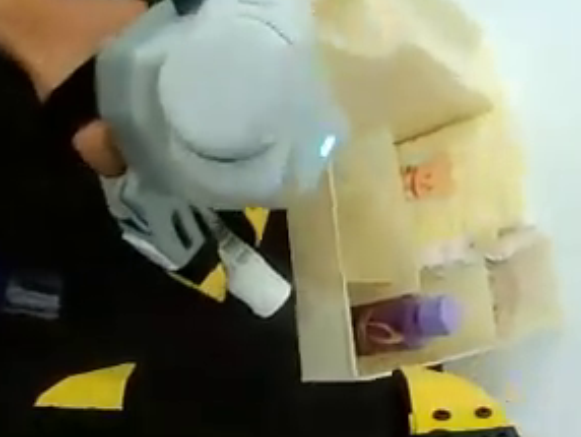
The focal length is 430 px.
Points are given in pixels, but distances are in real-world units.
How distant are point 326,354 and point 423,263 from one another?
121 mm

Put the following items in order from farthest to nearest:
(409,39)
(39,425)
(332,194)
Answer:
(332,194), (409,39), (39,425)

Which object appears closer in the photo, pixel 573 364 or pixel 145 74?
pixel 145 74

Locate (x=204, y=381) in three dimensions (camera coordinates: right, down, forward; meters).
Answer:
(-0.054, 0.105, 0.258)

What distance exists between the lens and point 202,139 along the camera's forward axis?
0.10 m

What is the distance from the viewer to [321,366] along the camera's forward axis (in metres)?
0.30

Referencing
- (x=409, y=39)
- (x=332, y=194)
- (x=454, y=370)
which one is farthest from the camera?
(x=454, y=370)

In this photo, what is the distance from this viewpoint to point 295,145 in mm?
107

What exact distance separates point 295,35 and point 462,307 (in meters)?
0.31

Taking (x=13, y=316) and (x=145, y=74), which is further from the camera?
(x=13, y=316)

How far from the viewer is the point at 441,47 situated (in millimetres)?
317

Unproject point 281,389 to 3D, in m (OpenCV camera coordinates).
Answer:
(-0.006, 0.124, 0.294)

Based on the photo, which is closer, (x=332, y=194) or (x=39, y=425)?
(x=39, y=425)

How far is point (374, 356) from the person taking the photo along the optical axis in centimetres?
29.4

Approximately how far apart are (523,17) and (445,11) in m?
0.11

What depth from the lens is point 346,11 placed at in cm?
32.4

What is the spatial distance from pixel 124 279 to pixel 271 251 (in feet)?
0.39

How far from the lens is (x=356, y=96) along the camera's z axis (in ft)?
1.08

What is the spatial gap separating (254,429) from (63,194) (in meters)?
0.20

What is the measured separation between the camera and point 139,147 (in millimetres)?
132

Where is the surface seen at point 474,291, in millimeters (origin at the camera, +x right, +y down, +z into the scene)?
(158, 66, 346)

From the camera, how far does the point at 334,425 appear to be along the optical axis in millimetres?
315
